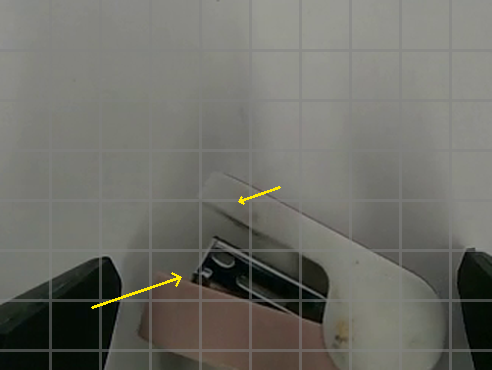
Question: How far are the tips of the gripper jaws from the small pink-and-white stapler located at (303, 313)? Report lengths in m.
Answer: 0.017 m

